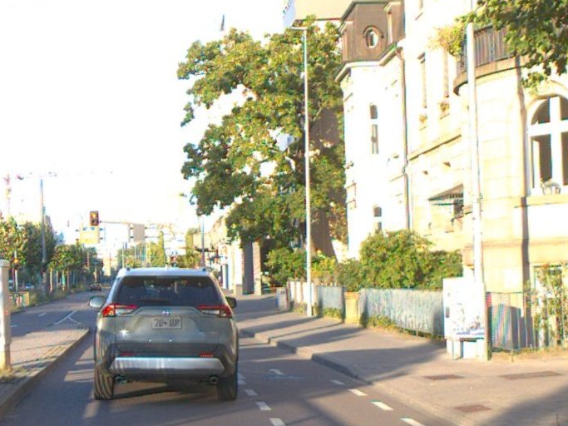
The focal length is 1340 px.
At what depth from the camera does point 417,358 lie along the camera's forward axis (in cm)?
2493

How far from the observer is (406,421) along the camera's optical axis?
50.1 feet

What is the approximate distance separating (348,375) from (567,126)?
7.92m

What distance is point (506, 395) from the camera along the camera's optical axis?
16.9 metres

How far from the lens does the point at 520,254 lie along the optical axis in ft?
92.1

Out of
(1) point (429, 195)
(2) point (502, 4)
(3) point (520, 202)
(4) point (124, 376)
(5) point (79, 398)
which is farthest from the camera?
(1) point (429, 195)

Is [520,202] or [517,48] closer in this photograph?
[517,48]

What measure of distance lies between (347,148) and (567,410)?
141 ft

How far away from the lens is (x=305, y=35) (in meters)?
62.7

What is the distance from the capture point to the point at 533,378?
1919 cm

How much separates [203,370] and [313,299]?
35.1m

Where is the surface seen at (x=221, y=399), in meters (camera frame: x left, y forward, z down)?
(0.75, 16.27, 2.16)

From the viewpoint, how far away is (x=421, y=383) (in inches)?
772

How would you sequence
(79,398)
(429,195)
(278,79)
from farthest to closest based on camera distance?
(278,79), (429,195), (79,398)

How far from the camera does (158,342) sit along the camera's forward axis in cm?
1602

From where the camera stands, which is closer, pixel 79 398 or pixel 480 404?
pixel 480 404

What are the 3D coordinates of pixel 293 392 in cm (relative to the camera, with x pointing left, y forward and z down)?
(-14, 1927, 245)

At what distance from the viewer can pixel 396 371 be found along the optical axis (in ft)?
73.2

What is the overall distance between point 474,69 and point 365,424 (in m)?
15.7

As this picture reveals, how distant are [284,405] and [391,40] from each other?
1480 inches

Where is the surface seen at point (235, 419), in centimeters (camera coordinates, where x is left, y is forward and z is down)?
(56, 1540, 227)

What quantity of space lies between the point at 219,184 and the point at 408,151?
1549 cm

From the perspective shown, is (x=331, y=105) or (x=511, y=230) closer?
(x=511, y=230)
